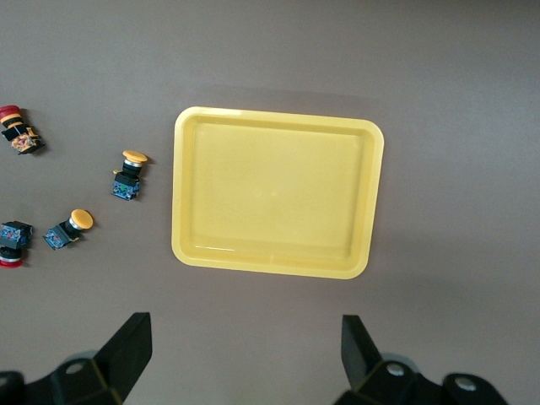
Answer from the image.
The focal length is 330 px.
Query: Compute the depth of the yellow tray at (x=278, y=191) in camera coordinates. (in metres) Return JSON.
Result: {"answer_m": 0.563}
Query: How far does point (x=476, y=84) lie from the point of view of this shot? (in metres) Return JSON.
Result: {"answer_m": 0.519}
Query: In this picture, how far from the camera is point (x=517, y=344)? (in metres) Return JSON.
Result: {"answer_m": 0.592}
Query: Measure point (x=288, y=180) to the yellow tray at (x=278, y=191), straight line. (in metres) Return JSON.
Result: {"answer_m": 0.026}
Query: Which object, point (x=430, y=110) or point (x=20, y=319), has more distance to the camera? Return JSON.
Result: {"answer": "point (x=20, y=319)"}
Query: What distance separates point (x=80, y=18) from point (x=430, y=110)? (in metres) Return JSON.
Result: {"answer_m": 0.590}
Query: Could you estimate how far point (x=80, y=18) is from the camera? (in metres) Return JSON.
Result: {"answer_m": 0.527}
Query: How far away does point (x=288, y=180) sit from the point where this was shot? (in metres) Return JSON.
Result: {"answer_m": 0.559}
